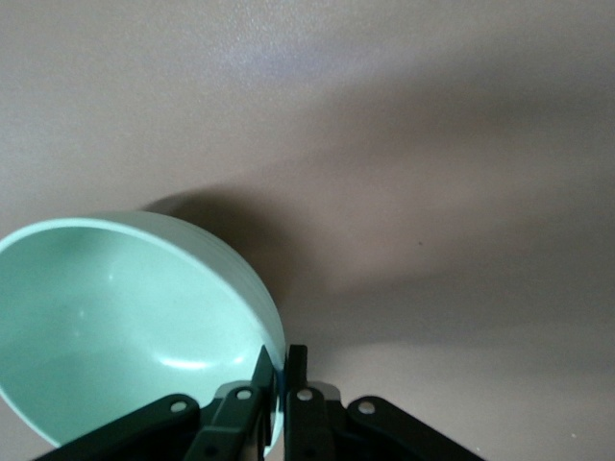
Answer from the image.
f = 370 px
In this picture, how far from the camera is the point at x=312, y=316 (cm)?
Approx. 18.6 centimetres
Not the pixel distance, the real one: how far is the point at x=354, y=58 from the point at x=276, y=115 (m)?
Approx. 0.037 metres
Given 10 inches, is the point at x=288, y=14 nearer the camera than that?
Yep
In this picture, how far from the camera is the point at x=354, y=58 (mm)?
Approx. 137 millimetres
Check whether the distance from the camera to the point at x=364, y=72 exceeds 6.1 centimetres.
Yep
